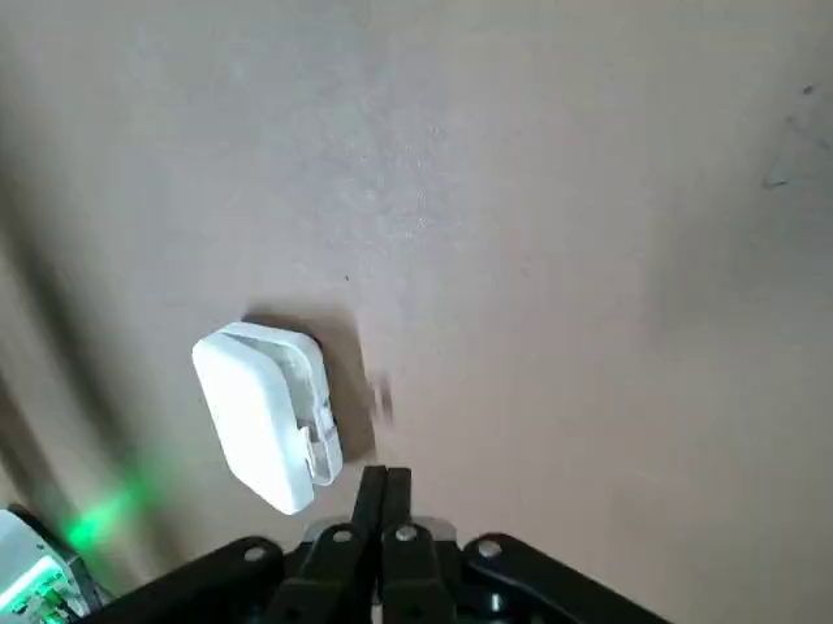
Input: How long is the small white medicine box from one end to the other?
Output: About 11.8 centimetres
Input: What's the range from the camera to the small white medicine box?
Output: About 27.3 centimetres
